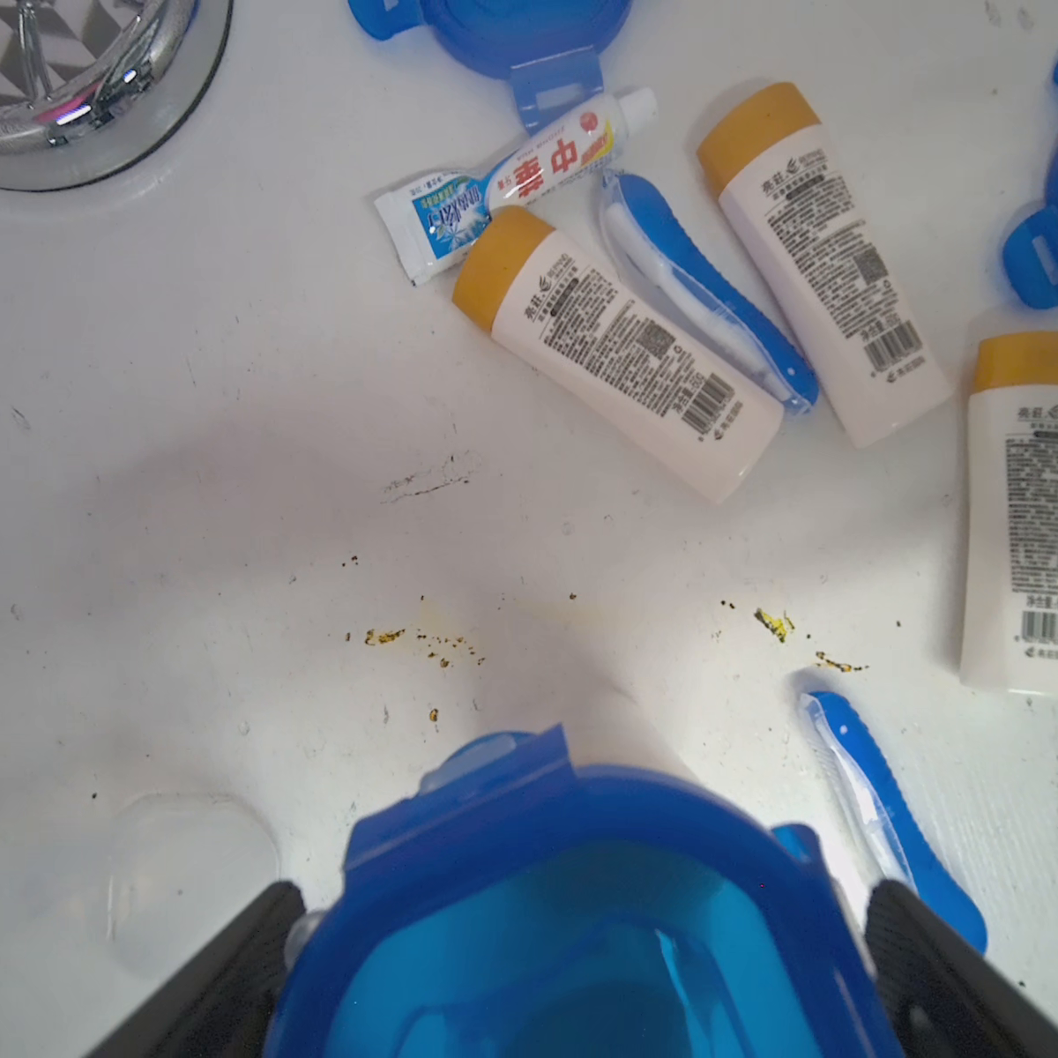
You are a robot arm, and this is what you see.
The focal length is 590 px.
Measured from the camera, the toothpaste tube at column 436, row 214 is 0.22 m away.
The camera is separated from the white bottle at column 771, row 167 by 0.21 m.
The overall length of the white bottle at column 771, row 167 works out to 0.12 m.
